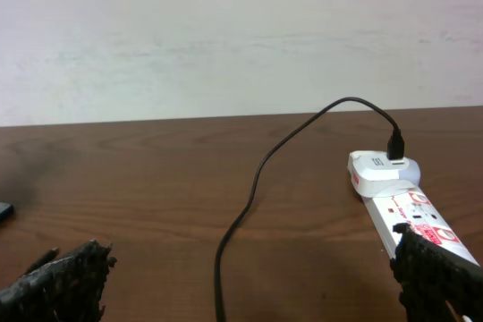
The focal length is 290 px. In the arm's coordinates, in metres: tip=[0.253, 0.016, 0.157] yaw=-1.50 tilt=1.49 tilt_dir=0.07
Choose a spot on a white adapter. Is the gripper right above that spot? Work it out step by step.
White adapter: pixel (385, 179)
Going straight down, the gripper lands: below the picture
Offset right in the picture: about 0.149 m
Offset up in the picture: about 0.203 m
Picture right, in the arm's axes = (cos(yaw), sin(yaw)) = (cos(-1.50), sin(-1.50)) = (0.071, -0.997)
Picture up, in the arm's axes = (-sin(yaw), cos(yaw)) = (0.997, 0.071)
Move = offset right * picture right + offset up * picture up = 0.149 * (0.071, -0.997) + 0.203 * (0.997, 0.071) = (0.213, -0.134) m
Target = tip + move = (0.253, 0.016) + (0.213, -0.134) = (0.466, -0.118) m
Length of the move = sqrt(0.213^2 + (-0.134)^2) = 0.252 m
Lined up (within 0.02 m)? 0.252 >= 0.02, so no
